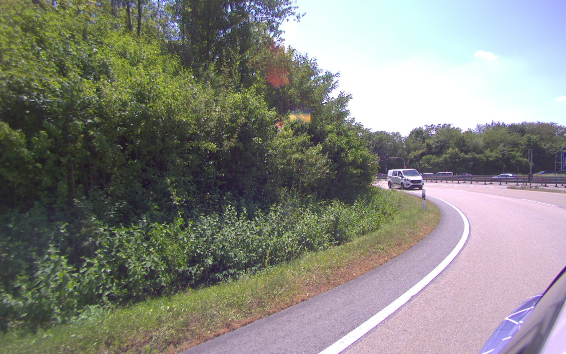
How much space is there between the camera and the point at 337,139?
12405 millimetres

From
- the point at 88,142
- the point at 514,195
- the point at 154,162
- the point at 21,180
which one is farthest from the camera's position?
the point at 514,195

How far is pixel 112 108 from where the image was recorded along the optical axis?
548 centimetres

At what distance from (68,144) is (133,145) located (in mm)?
1126

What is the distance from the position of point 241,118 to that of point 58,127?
375cm

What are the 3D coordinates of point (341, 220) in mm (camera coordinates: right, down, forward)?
(1943, 1412, 9106)

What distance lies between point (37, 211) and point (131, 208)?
1.63m

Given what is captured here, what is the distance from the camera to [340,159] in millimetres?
11739

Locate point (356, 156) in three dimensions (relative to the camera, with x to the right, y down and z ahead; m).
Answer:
(3.34, -0.73, 12.67)

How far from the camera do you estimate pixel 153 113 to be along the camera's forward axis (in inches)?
233

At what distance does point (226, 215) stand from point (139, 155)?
2456mm

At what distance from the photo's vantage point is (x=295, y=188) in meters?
9.57

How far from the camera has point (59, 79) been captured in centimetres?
508

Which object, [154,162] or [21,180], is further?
[154,162]

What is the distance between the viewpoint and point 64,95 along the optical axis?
185 inches

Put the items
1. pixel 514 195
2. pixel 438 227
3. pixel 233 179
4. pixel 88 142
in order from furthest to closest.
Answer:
pixel 514 195
pixel 438 227
pixel 233 179
pixel 88 142

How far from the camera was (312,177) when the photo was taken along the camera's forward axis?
9.94m

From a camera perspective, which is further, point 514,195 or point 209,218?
point 514,195

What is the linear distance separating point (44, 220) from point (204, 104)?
3.96 meters

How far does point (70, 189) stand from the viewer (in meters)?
5.57

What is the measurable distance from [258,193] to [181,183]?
257cm

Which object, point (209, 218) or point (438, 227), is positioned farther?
point (438, 227)

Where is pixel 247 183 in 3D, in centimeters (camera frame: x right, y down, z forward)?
(-84, 26, 780)
